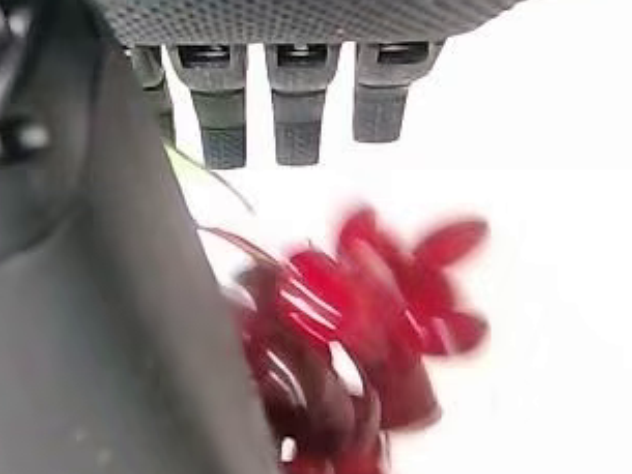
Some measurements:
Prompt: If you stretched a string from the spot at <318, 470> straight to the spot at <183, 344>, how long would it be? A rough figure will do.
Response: approx 4 in

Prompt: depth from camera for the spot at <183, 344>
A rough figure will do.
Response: About 3 in.

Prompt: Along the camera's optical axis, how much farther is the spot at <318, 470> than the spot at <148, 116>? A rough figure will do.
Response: About 3 in further away.

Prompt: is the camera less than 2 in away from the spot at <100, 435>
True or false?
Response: false

